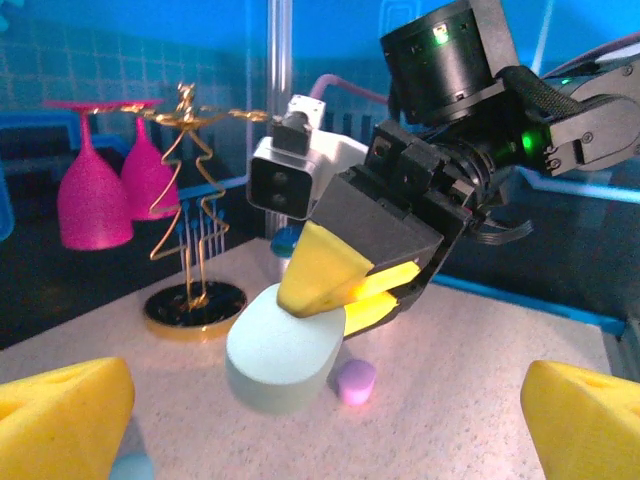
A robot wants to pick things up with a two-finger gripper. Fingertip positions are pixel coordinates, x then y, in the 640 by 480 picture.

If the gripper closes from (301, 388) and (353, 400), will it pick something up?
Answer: No

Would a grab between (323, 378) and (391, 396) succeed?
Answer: Yes

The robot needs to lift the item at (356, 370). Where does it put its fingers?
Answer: [[330, 381], [382, 394]]

